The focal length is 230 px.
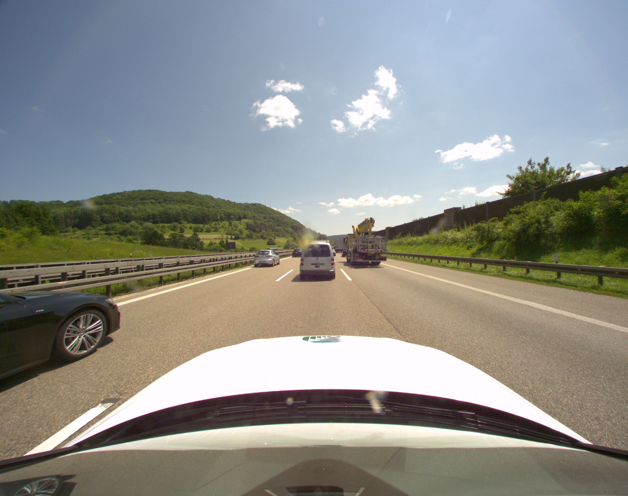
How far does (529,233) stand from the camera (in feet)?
45.6

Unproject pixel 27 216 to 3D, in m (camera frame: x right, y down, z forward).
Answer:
(-62.76, -6.42, 50.76)

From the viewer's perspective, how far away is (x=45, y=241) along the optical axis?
93.5 feet

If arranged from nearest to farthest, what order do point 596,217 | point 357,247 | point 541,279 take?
1. point 541,279
2. point 596,217
3. point 357,247

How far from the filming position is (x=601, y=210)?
11544 mm

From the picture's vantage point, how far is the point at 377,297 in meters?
7.08

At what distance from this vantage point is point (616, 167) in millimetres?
15973

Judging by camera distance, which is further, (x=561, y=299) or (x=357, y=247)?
(x=357, y=247)

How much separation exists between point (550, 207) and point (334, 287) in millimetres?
14132

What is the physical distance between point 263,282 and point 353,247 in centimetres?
873

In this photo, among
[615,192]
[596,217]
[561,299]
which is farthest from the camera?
[596,217]

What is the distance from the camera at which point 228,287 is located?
30.7 ft

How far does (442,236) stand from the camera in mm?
26868

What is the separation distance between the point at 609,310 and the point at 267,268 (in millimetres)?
16786

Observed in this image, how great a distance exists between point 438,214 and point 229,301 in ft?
107

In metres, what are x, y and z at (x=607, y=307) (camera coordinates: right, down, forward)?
(6.62, 1.38, 5.38)

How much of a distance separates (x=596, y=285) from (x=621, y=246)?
498cm

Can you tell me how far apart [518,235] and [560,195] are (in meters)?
5.22

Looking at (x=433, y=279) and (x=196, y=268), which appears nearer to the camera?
(x=433, y=279)

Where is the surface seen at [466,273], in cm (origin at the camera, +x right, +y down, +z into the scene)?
(790, 142, 1252)

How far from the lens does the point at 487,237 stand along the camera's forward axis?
1825cm

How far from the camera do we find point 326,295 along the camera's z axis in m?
7.54
